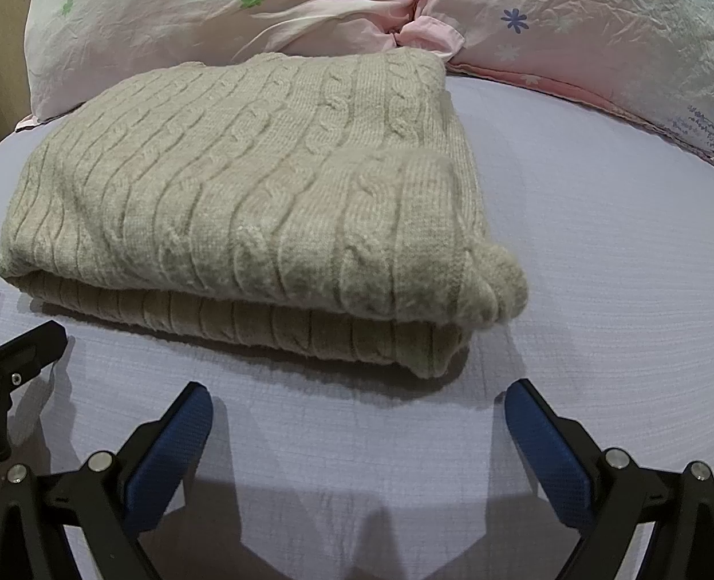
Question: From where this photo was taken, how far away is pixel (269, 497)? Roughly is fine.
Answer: Somewhere near 10 cm.

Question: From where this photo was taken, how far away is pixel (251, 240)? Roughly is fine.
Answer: Somewhere near 9 cm.

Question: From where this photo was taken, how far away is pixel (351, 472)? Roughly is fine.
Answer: Somewhere near 10 cm.

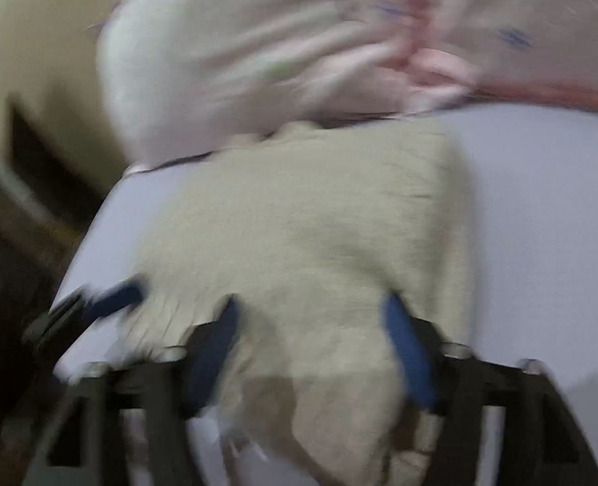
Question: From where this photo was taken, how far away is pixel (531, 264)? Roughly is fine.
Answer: Somewhere near 13 cm.

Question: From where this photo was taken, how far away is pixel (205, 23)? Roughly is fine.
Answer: Somewhere near 23 cm.

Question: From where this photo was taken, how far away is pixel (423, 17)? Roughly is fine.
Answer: Somewhere near 18 cm.

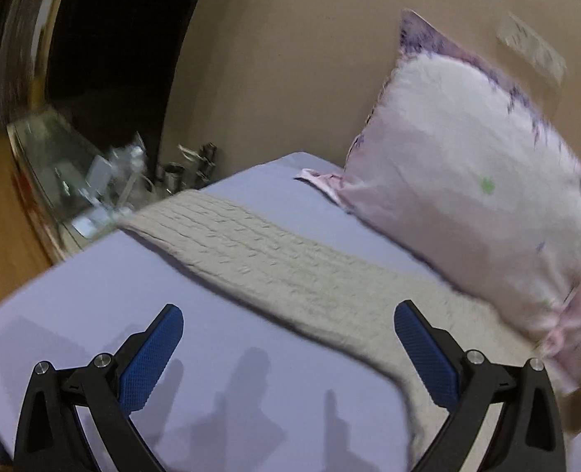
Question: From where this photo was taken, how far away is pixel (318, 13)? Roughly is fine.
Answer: Somewhere near 37 cm.

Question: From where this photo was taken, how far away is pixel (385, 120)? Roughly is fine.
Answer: Somewhere near 30 cm.

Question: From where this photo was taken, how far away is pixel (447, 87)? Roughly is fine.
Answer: Somewhere near 27 cm.

